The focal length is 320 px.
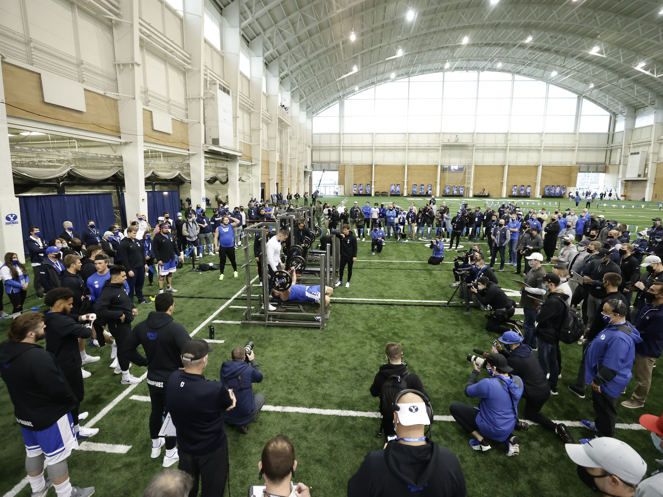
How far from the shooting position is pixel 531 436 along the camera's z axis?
4322 mm

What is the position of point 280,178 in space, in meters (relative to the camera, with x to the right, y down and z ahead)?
(-5.96, -8.16, 37.47)

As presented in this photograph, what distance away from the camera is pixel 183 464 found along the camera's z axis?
2.84 meters

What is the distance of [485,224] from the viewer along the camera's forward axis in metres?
17.3

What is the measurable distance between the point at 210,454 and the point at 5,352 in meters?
2.05

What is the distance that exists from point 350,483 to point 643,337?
207 inches

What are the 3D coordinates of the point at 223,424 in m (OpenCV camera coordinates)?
(-0.98, 1.60, 2.92)

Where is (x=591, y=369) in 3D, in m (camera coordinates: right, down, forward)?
(3.38, 1.57, 4.20)

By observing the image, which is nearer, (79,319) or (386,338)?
(79,319)

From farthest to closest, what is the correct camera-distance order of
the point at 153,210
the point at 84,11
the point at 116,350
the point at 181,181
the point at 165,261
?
the point at 181,181, the point at 153,210, the point at 84,11, the point at 165,261, the point at 116,350

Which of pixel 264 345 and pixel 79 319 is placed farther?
pixel 264 345

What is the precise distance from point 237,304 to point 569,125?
188 feet

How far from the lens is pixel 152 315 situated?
3.57 metres

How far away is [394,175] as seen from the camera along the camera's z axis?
50.5m

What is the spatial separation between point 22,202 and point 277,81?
23.4m

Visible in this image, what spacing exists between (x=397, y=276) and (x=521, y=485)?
8165 mm

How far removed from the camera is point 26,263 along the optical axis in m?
11.8

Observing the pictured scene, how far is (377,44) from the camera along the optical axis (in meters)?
34.0

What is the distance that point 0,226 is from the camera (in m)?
9.64

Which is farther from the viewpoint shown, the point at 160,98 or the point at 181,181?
the point at 181,181

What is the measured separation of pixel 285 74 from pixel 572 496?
35248 mm

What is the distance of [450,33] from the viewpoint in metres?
34.6

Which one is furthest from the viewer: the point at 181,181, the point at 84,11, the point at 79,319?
the point at 181,181
